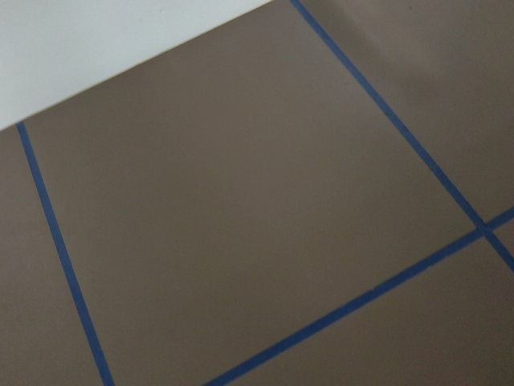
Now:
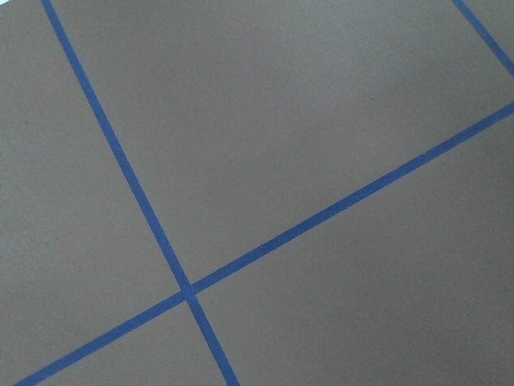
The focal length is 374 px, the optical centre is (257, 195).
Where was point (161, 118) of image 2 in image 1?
[86, 129]
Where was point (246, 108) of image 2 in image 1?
[177, 130]
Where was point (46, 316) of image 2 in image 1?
out of view
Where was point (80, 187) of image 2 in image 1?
out of view
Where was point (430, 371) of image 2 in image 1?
out of view
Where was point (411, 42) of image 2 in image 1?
[350, 83]
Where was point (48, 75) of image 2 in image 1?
out of view
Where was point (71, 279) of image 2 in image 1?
out of view
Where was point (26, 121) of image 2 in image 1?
out of view
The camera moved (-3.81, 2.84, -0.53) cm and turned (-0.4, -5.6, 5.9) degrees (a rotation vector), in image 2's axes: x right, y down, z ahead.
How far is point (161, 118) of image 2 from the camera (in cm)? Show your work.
Same point in image 1: (86, 129)
Lens distortion: small
With the camera's turn undone = (86, 129) rotated by (0.4, 5.6, -5.9) degrees = (123, 144)
Shift in x = 123 - 161 = -38 px
Pixels from centre = 123 - 257 = -134 px
Depth = (focal length * move right - pixels from centre * move ahead) / shift = (374 * (-3.81) - (-134) * (-0.53)) / (-38) = (-1424.94 - 71.02) / (-38) = -1495.96 / (-38) = 39.4 cm
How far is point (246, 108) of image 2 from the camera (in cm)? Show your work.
Same point in image 1: (177, 130)
Lens distortion: small
With the camera's turn undone = (177, 130) rotated by (0.4, 5.6, -5.9) degrees = (208, 135)
Shift in x = 208 - 246 = -38 px
Pixels from centre = 208 - 257 = -49 px
Depth = (focal length * move right - pixels from centre * move ahead) / shift = (374 * (-3.81) - (-49) * (-0.53)) / (-38) = (-1424.94 - 25.97) / (-38) = -1450.91 / (-38) = 38.2 cm
